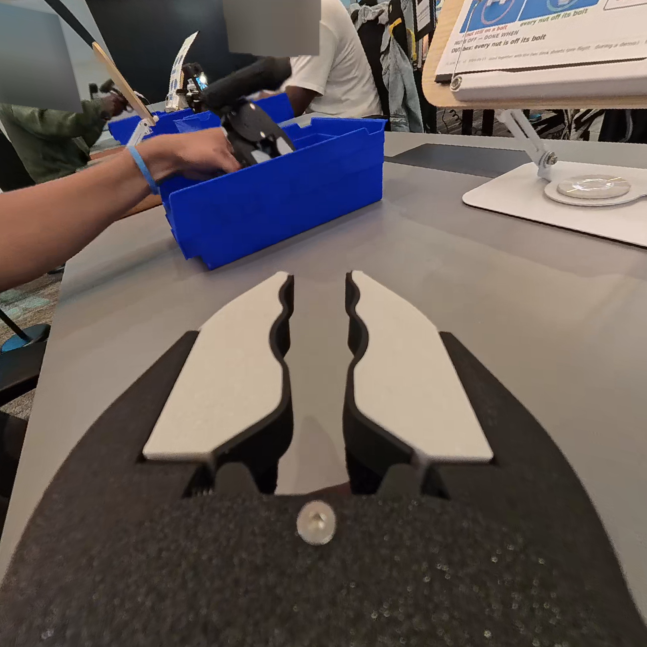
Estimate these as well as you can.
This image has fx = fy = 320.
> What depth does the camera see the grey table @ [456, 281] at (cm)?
28.4
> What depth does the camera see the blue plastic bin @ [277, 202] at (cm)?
38.1
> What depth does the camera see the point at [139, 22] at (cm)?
273.0
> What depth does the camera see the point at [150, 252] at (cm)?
48.2
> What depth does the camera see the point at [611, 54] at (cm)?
21.5
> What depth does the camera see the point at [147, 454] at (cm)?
6.4
